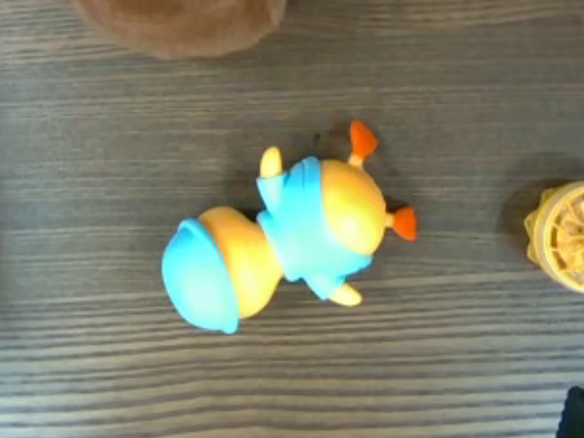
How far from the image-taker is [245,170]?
1.003 feet

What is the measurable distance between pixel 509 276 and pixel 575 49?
0.373ft

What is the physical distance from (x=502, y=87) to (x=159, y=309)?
20.0 centimetres

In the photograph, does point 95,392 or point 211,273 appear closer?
point 211,273

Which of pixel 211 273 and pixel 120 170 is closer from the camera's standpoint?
pixel 211 273

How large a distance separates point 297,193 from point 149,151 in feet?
0.275

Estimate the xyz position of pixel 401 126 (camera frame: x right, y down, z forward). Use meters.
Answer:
(0.053, -0.045, 0.305)

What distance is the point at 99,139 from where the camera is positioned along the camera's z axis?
0.994 ft

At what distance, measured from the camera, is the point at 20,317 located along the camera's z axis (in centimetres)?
31.1

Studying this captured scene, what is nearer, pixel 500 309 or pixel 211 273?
pixel 211 273

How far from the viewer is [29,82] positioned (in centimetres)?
29.9

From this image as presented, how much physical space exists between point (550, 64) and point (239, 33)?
0.157 m

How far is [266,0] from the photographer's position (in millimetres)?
239

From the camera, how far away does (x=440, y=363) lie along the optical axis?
0.317 meters

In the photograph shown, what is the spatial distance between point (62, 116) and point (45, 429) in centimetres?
15.9

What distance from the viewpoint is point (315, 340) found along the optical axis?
31.5 cm

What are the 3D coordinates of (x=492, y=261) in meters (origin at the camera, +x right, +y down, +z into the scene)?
(0.097, 0.020, 0.313)

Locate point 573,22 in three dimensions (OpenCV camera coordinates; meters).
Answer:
(0.134, -0.094, 0.302)

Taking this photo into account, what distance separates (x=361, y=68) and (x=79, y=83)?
13.8 centimetres

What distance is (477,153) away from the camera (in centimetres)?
30.7

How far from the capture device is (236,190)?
12.08 inches
